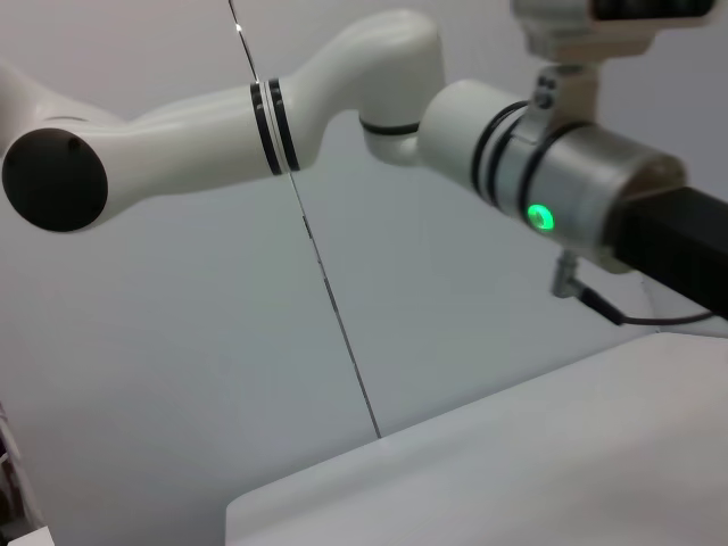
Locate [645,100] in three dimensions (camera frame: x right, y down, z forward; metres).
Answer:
(0.317, -0.202, 0.805)

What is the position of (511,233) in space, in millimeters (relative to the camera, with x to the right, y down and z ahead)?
(182, -54, 901)

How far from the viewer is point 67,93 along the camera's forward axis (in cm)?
79.7

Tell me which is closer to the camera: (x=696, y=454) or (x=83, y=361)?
(x=696, y=454)

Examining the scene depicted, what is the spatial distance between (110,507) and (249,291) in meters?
0.297

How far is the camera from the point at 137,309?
0.820 metres

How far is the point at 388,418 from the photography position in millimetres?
873

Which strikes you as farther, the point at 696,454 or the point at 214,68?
the point at 214,68

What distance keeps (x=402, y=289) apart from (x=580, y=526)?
433 mm

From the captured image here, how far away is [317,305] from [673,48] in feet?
1.611

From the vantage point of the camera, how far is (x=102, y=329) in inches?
31.98

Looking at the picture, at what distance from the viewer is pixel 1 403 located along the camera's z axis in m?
0.792

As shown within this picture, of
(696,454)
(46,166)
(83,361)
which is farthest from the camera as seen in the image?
(83,361)

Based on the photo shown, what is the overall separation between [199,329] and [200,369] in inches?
1.89

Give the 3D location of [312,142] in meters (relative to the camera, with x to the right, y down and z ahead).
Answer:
(-0.041, -0.091, 0.475)

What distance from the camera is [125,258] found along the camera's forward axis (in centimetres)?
81.3

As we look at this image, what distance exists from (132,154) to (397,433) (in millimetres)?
514

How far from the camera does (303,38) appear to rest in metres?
0.852

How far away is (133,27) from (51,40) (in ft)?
0.300

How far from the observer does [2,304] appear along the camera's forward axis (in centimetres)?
79.1

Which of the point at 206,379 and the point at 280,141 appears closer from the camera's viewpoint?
the point at 280,141

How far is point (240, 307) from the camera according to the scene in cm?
84.2

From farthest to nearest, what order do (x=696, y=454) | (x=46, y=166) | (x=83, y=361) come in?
(x=83, y=361) > (x=696, y=454) > (x=46, y=166)
